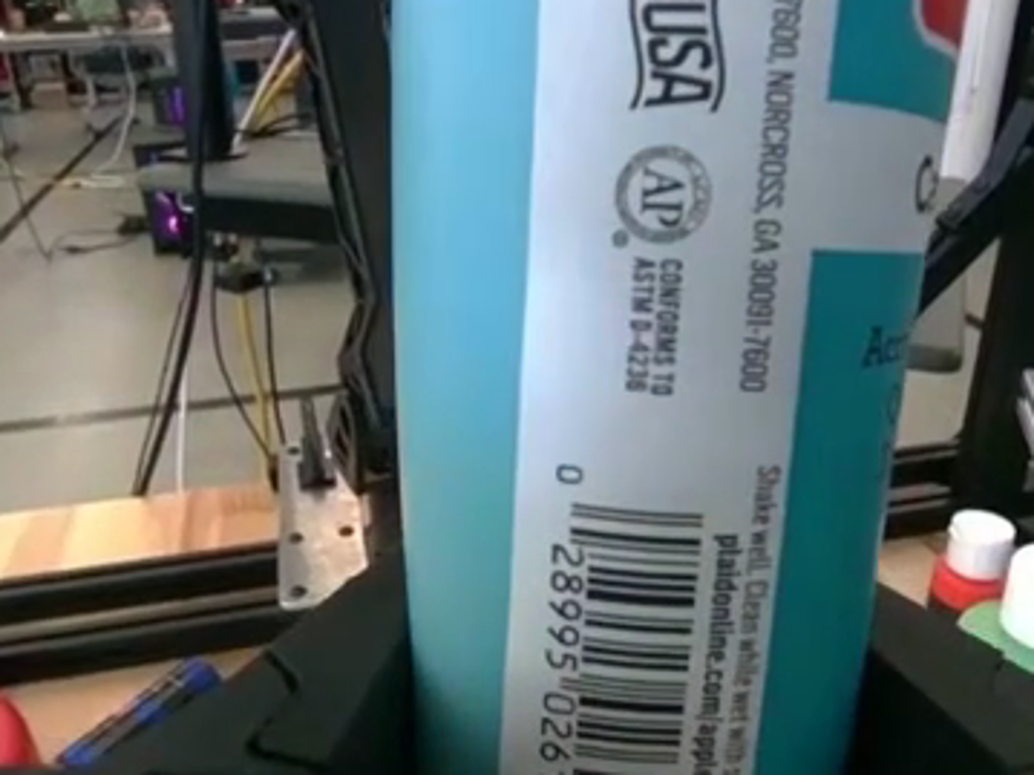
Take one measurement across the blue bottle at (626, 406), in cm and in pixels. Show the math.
Actual size ≈ 3.9 cm
Edge pixels: (401, 406), (897, 406)
Size in the image = 897 − 401 = 496 px
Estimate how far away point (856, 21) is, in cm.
6.1
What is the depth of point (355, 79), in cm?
46.6
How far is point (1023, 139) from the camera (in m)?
0.488
